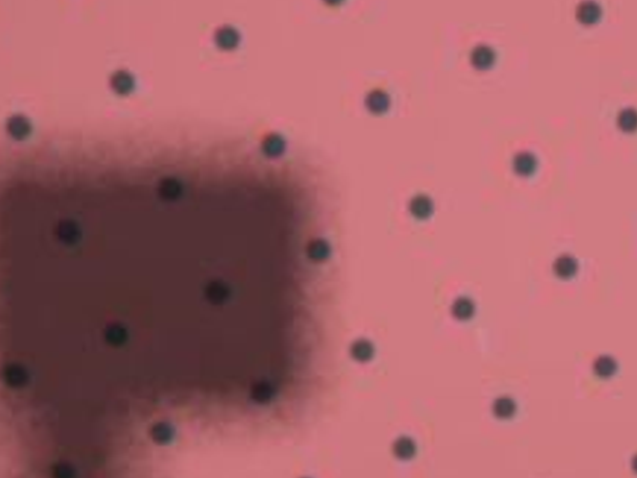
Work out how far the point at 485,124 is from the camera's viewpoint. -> Roughly 5.4 in from the viewpoint.
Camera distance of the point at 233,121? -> Maybe 5.6 in.
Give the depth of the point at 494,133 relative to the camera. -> Somewhere near 5.4 in.
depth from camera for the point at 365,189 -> It's about 5.5 in away.
